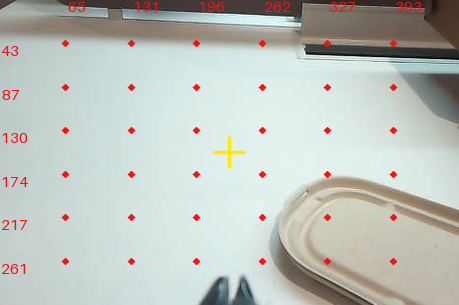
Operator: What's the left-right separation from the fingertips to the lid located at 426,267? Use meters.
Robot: From here, 0.110 meters to the right.
